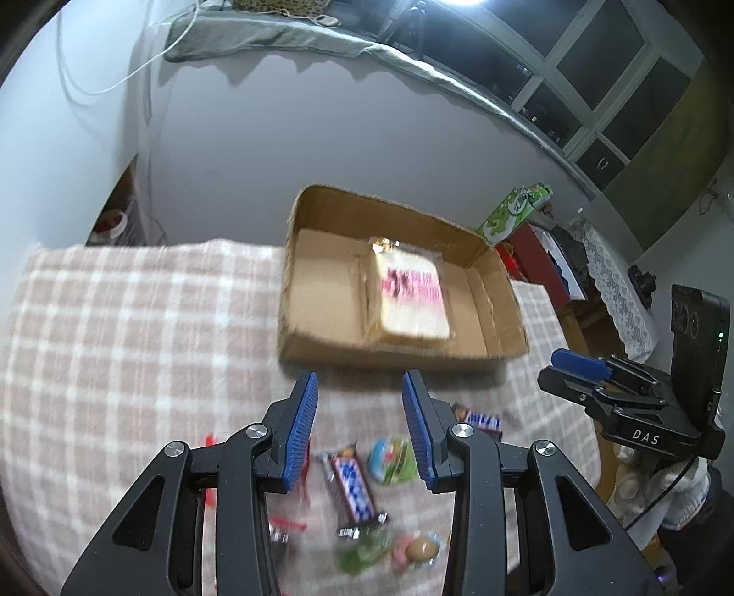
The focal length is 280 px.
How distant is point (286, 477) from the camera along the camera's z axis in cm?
6.6

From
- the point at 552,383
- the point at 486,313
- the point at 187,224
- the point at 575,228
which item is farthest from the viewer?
the point at 575,228

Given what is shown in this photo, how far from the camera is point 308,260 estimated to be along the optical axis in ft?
0.942

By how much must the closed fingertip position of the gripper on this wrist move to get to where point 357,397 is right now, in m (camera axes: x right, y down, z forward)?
(-0.004, 0.047, 0.109)

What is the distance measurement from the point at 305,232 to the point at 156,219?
632 mm

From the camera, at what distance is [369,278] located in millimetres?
285

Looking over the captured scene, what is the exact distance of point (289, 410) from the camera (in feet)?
0.296

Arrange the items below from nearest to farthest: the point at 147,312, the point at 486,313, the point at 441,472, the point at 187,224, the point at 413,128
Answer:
the point at 441,472
the point at 147,312
the point at 486,313
the point at 413,128
the point at 187,224

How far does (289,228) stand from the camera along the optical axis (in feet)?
0.723

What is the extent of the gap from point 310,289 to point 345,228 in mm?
89

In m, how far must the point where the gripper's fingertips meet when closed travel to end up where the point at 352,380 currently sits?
0.120

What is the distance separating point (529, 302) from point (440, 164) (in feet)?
1.540

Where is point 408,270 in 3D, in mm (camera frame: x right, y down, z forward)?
(48, -35, 285)

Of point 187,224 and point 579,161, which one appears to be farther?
point 579,161

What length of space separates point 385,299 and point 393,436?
12.5 centimetres

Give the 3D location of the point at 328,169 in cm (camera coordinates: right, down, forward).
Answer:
(-8.5, -34.0, 65.1)

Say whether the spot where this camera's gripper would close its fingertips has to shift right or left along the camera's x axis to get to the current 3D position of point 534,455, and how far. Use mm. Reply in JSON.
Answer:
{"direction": "right", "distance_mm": 50}

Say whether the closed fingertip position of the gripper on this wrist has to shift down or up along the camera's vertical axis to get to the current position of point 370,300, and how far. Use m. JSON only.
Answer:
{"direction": "up", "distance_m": 0.039}

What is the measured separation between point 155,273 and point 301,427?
22.6 centimetres

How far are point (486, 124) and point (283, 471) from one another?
813 mm

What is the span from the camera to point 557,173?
746mm

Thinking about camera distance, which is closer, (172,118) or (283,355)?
(283,355)

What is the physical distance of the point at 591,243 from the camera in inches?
37.42

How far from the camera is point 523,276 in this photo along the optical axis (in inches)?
31.72

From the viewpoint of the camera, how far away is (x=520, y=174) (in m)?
0.751

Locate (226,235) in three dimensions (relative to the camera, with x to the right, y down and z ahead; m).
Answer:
(-0.405, -0.207, 0.761)

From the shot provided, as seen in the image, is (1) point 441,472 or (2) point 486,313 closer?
(1) point 441,472
